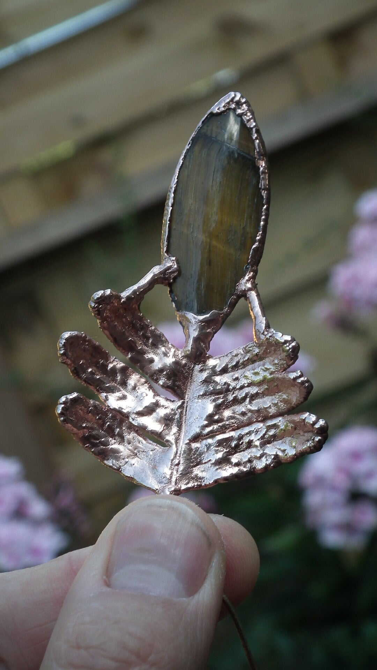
In reality, between the copper fern pendant at pixel <202, 299> and the tigereye stone at pixel <214, 213>, the bigger object is the copper fern pendant.
The width of the copper fern pendant at pixel <202, 299> is 0.034 m.
The width of the tigereye stone at pixel <214, 213> is 0.013 m.
